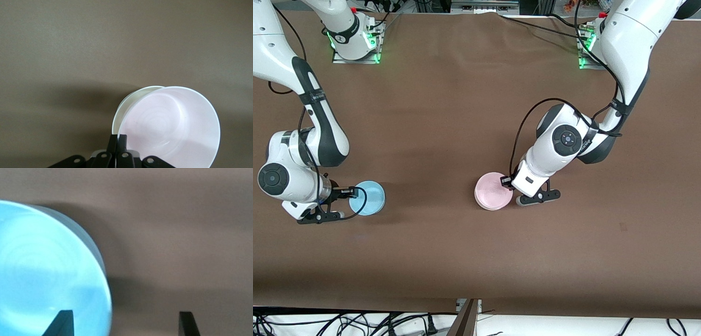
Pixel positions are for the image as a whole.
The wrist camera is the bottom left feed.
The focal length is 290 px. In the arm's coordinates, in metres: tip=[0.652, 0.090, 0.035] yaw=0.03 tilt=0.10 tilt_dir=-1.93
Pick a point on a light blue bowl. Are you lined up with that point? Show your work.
Light blue bowl: pixel (6, 279)
Where the gripper would land: (132, 294)
Offset right in the image: about -0.086 m
Offset up in the image: about 0.015 m
Image right, in the arm's axes = (cos(yaw), sin(yaw)) = (cos(0.03), sin(0.03)) = (1.000, 0.030)
Image up, in the arm's axes = (-sin(yaw), cos(yaw)) = (-0.030, 1.000)
Move = offset right * image right + offset up * image up = -0.086 * (1.000, 0.030) + 0.015 * (-0.030, 1.000) = (-0.086, 0.012) m
New position = tip + move = (0.652, 0.090) + (-0.086, 0.012) = (0.566, 0.102) m
Length of the move = sqrt((-0.086)^2 + 0.012^2) = 0.087 m
Lined up (within 0.02 m)? 0.087 >= 0.02, so no
